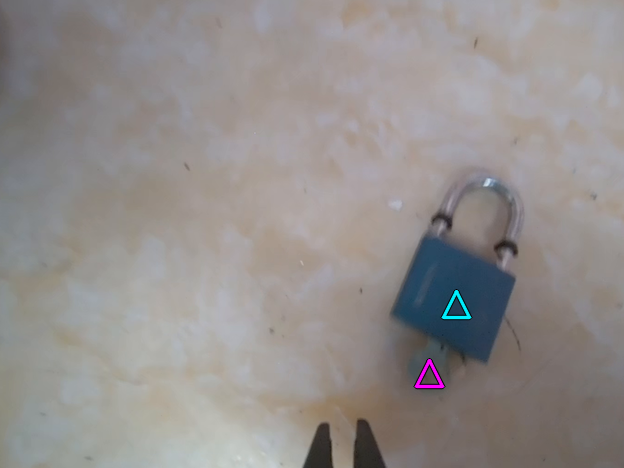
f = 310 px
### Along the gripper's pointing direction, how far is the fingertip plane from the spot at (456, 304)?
5 centimeters.

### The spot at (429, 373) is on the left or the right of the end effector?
Right.

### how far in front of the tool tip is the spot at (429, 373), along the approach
4 centimeters.

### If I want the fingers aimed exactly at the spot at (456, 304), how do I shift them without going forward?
5 centimeters right, 1 centimeter up.

